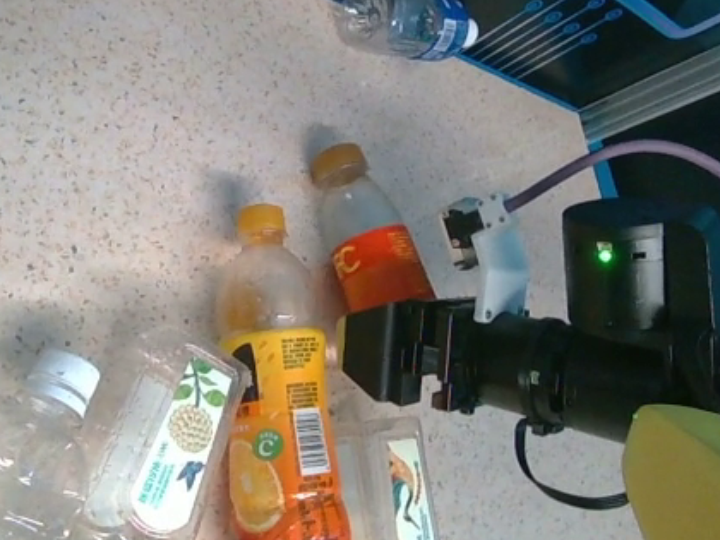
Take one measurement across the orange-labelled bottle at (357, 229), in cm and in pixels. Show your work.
True span ≈ 5.5 cm
Edge pixels: (326, 241), (400, 215)
Span in the image = √((400 - 326)² + (241 - 215)²) = 78 px
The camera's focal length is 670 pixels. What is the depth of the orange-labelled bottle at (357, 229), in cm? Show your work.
Distance = focal length · true span / span in the image = 670 · 5.5 / 78 = 47.2 cm
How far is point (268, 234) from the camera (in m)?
0.409
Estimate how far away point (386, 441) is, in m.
0.387
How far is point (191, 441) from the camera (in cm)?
31.1
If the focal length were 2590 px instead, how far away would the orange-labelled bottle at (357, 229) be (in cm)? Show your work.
Distance = focal length · true span / span in the image = 2590 · 5.5 / 78 = 182.6 cm
